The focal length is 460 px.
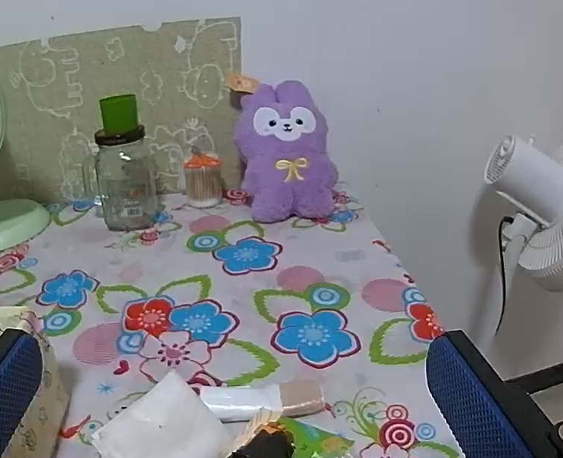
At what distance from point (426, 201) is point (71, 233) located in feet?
2.02

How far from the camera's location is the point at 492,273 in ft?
3.07

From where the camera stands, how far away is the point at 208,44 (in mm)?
667

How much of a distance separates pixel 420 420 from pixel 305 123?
0.45 meters

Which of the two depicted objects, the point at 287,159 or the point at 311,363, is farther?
the point at 287,159

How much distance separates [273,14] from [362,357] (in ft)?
1.73

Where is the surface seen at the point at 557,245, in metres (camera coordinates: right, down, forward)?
(0.446, 0.032, 0.648)

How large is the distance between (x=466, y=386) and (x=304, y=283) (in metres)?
0.40

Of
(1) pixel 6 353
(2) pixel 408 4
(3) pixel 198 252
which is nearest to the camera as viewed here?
(1) pixel 6 353

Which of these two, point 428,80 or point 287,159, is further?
point 428,80

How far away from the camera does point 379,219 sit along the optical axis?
0.83 metres

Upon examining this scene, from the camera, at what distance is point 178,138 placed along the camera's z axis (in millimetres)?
723

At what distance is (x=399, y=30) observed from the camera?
2.289 ft

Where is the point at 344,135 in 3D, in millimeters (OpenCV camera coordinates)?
(106, -156, 761)

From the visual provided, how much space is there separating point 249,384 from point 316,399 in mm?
61

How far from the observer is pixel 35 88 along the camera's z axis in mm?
648

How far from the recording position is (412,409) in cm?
32.7

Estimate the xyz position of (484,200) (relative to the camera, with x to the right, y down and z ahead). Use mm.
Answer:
(404, -51, 854)

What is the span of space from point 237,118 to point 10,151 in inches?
15.65

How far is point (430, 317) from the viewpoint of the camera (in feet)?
1.42

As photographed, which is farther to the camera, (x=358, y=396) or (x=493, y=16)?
(x=493, y=16)

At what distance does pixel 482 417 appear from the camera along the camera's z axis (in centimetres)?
8.6

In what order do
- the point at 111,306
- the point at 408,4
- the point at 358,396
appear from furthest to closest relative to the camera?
the point at 408,4
the point at 111,306
the point at 358,396
